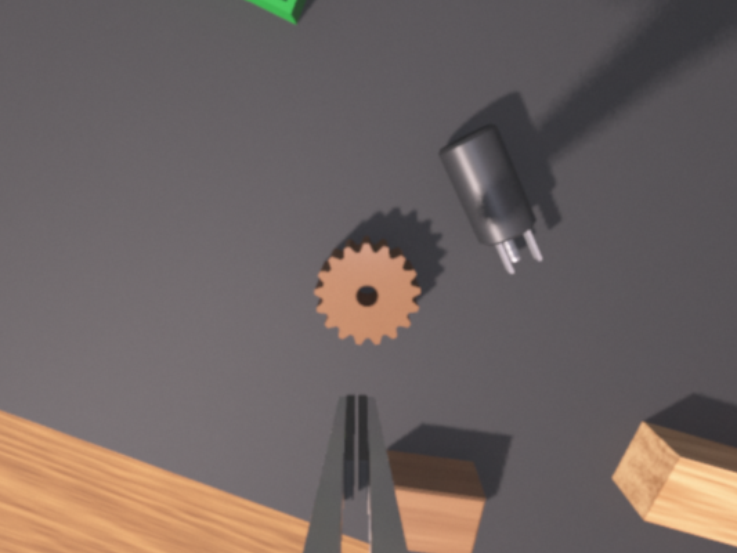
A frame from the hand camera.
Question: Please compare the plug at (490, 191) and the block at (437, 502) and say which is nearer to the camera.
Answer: The plug.

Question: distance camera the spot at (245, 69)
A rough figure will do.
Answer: 0.19 meters.

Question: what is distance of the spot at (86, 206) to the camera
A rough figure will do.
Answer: 0.21 meters.

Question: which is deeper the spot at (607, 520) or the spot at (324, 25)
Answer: The spot at (607, 520).

